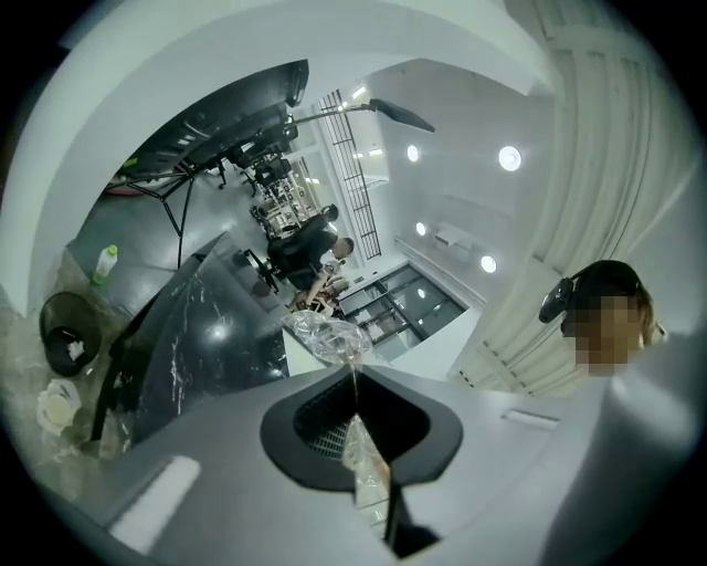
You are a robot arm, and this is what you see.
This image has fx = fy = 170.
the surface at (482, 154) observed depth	2.95 m.
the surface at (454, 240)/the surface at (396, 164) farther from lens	The surface at (396, 164).
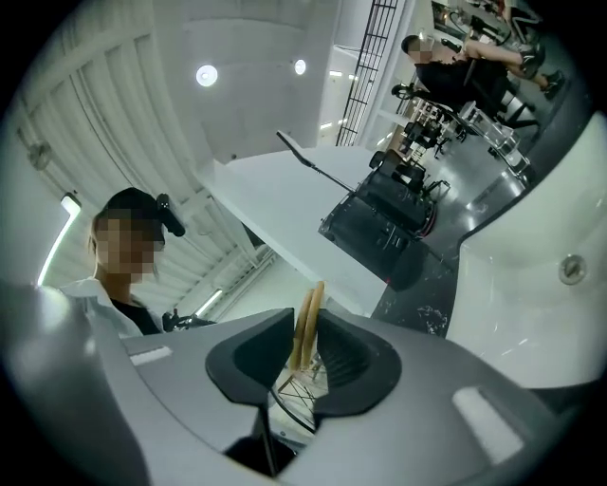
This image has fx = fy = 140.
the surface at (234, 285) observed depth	3.95 m.
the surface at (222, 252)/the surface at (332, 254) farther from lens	The surface at (222, 252).
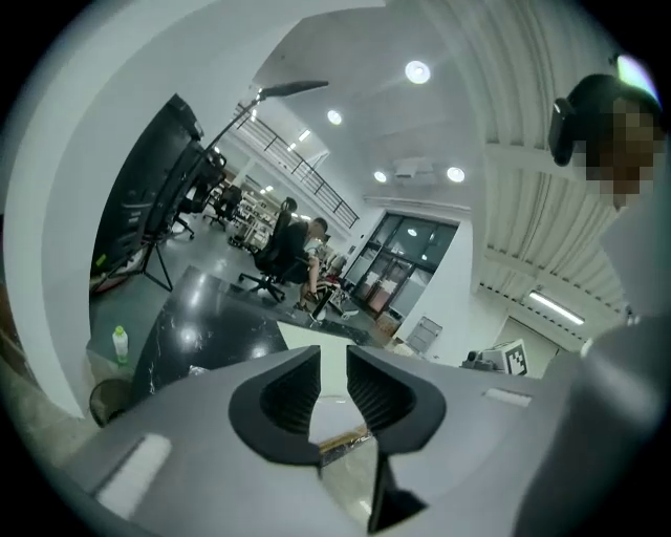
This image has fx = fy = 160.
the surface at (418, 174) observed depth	4.84 m.
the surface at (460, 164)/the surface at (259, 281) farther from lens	The surface at (460, 164).
